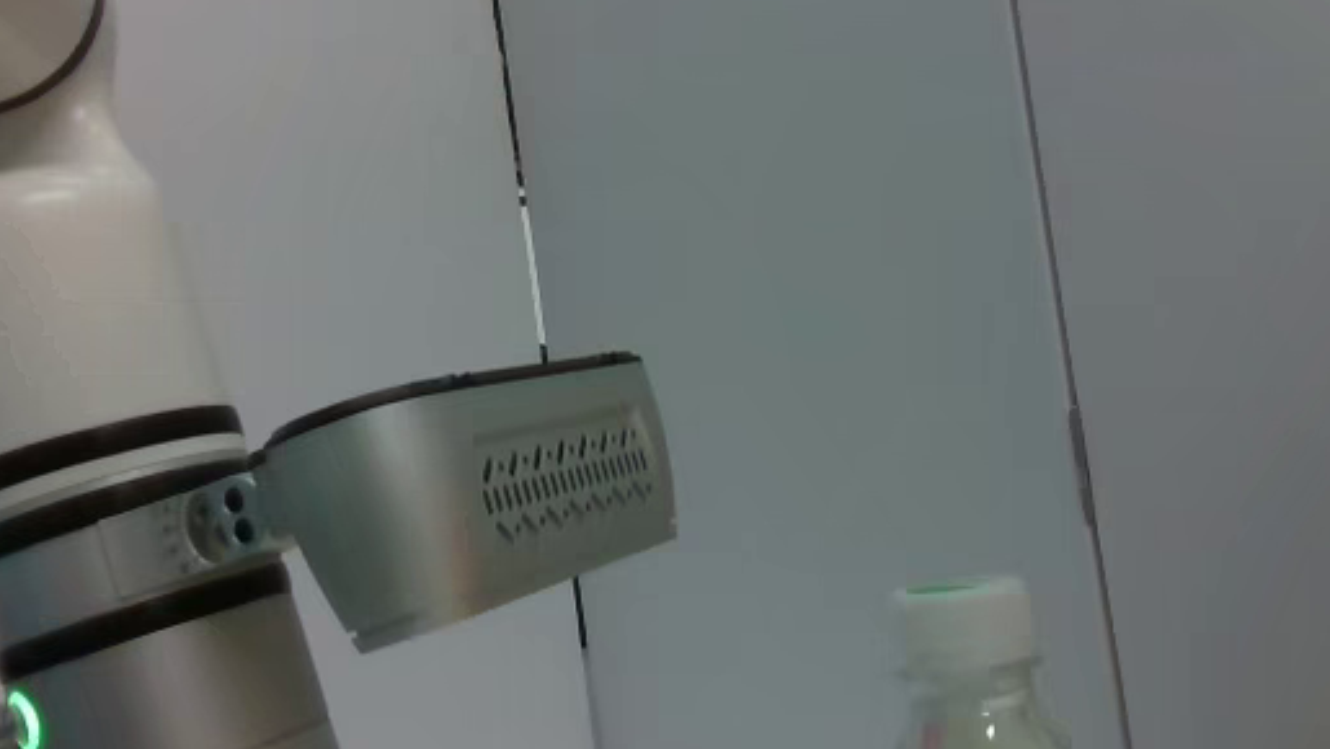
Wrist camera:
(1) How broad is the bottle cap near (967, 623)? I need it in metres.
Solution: 0.019 m.
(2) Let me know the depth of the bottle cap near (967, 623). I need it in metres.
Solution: 0.350 m.
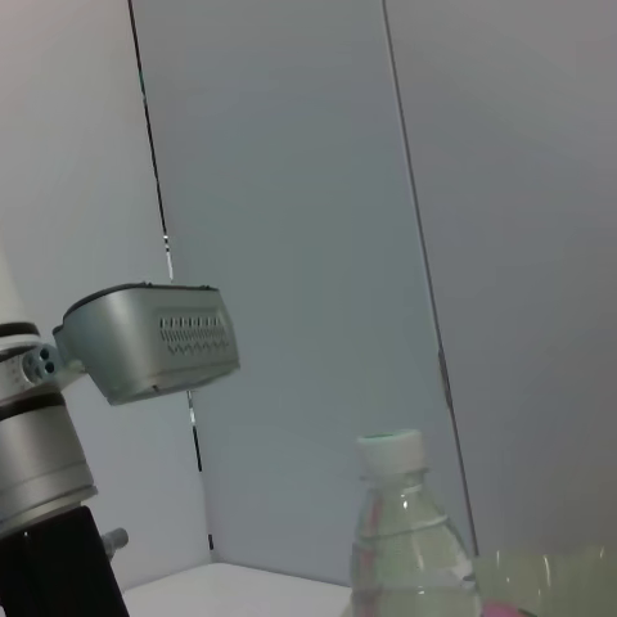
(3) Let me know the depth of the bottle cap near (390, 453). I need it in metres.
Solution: 0.354 m.
